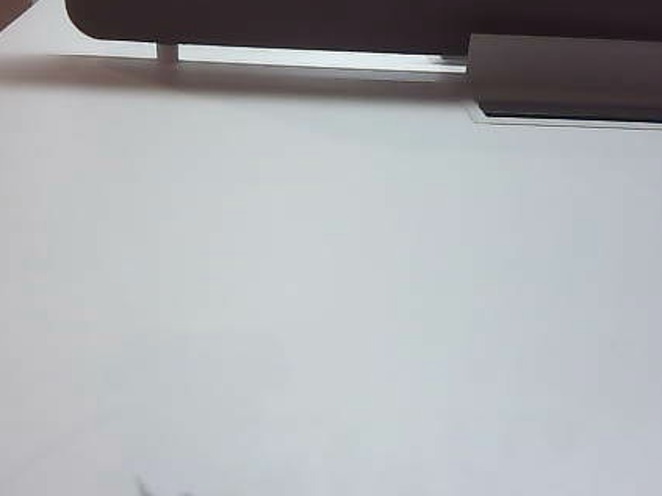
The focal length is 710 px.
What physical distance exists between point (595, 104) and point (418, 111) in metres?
0.193

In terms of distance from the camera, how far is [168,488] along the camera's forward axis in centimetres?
28.2

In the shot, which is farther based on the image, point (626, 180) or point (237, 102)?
point (237, 102)

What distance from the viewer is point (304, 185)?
0.534 meters

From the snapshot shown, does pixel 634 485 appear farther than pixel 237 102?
No

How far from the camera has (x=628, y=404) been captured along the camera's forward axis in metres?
0.351

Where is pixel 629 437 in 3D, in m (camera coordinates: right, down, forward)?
(0.134, 0.085, 0.331)

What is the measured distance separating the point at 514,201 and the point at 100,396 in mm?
339

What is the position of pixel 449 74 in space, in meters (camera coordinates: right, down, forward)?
(0.132, -0.194, 0.805)

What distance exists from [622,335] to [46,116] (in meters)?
0.489

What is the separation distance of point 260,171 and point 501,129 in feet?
0.809

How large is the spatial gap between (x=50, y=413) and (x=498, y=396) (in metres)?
0.208

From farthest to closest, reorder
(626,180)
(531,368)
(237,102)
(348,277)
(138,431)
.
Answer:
(237,102) > (626,180) > (348,277) > (531,368) > (138,431)

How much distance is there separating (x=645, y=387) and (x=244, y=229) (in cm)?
24.9

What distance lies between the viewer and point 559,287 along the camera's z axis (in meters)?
0.438

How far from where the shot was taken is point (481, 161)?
595 millimetres

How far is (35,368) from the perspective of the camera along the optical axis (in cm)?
33.5

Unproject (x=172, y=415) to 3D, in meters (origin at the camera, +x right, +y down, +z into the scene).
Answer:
(-0.071, 0.075, 0.316)

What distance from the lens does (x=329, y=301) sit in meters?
0.404

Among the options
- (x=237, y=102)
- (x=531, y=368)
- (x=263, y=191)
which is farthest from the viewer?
(x=237, y=102)

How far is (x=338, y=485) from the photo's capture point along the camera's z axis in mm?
291

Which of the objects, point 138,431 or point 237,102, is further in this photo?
point 237,102

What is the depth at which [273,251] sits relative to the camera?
1.463ft
